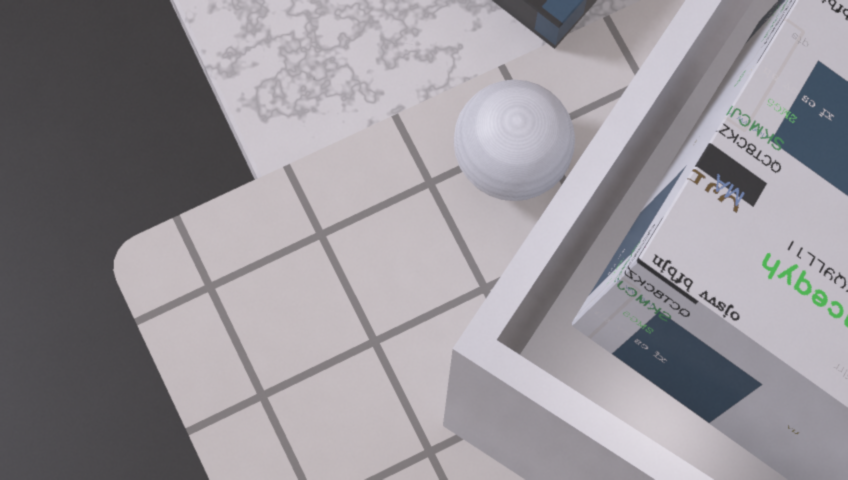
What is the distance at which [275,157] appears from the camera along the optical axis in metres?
0.903

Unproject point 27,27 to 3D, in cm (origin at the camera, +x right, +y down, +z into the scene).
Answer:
(-39.1, -21.0, 184.2)

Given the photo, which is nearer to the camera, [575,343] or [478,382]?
[478,382]

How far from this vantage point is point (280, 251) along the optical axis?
88.9cm

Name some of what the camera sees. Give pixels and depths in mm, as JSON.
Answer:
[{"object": "ball", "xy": [514, 140], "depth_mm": 847}]

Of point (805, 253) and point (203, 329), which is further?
point (203, 329)

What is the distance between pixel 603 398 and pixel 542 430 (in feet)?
0.448

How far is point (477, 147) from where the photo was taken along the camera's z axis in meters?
0.854

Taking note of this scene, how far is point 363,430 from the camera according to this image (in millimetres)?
867

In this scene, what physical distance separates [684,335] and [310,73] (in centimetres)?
30.8

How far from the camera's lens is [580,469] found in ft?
2.496

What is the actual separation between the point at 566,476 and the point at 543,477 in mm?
36

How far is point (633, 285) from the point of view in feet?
2.183

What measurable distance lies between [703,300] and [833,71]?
0.120m

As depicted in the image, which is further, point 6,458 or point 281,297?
point 6,458

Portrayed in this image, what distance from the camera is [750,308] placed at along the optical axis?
65.7 cm

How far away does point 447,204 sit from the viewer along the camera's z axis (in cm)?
89.6

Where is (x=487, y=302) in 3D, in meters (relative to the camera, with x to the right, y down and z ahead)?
(0.024, 0.024, 0.709)
